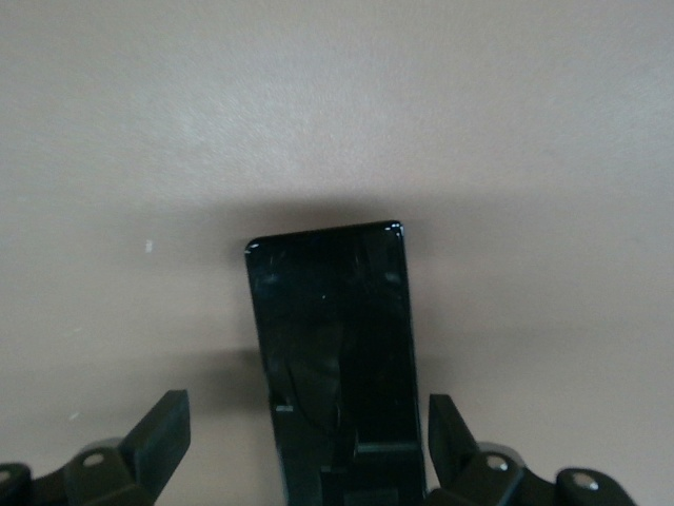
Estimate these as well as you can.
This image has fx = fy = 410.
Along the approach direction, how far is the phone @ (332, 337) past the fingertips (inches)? 0.9 in
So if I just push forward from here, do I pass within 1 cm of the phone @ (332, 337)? No
